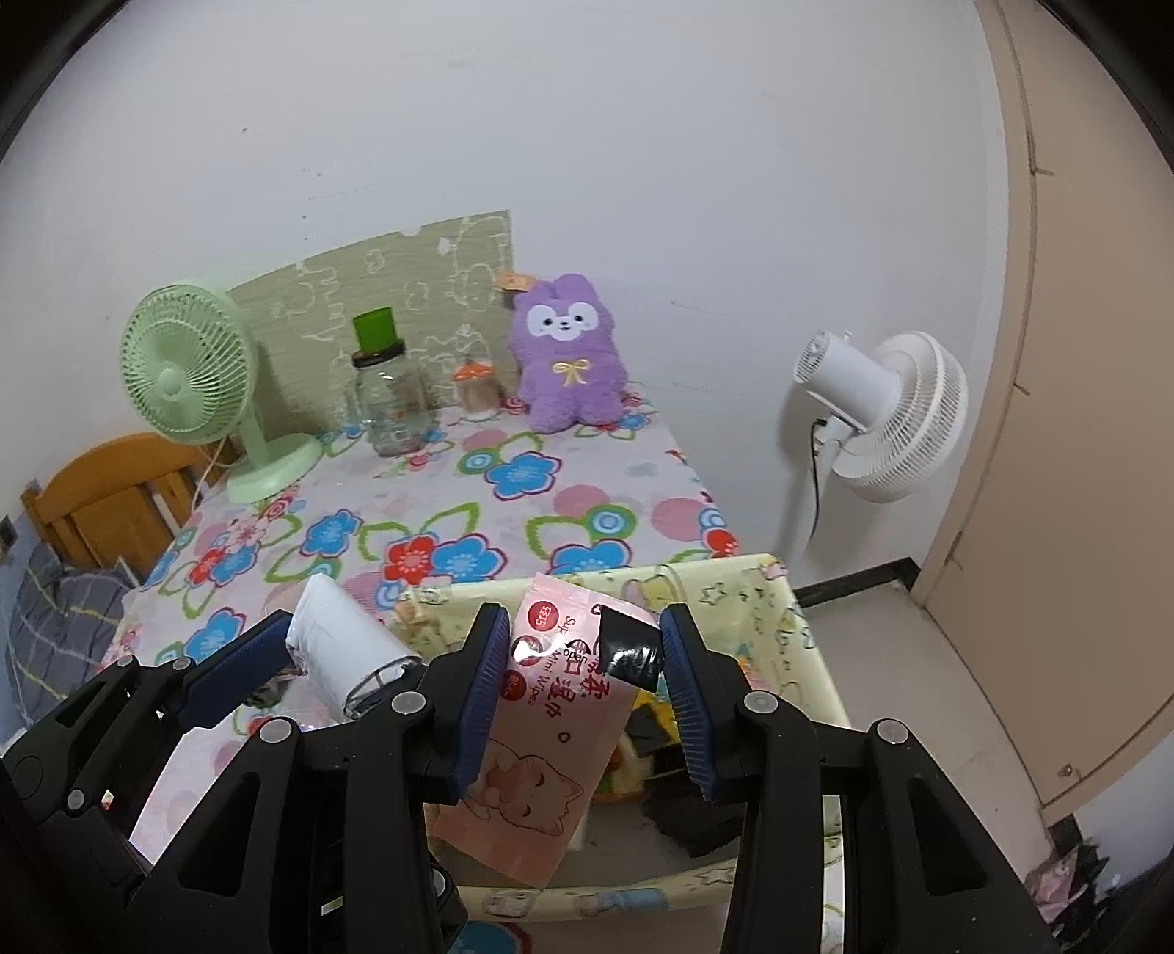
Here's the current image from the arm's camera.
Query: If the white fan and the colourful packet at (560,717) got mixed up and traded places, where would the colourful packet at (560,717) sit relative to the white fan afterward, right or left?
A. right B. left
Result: A.
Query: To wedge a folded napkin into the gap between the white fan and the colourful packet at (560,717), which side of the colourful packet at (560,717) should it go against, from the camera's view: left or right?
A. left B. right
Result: B.
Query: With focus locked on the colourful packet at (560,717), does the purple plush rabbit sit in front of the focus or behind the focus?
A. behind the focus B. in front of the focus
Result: A.
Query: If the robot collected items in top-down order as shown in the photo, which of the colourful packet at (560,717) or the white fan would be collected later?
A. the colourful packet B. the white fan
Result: A.
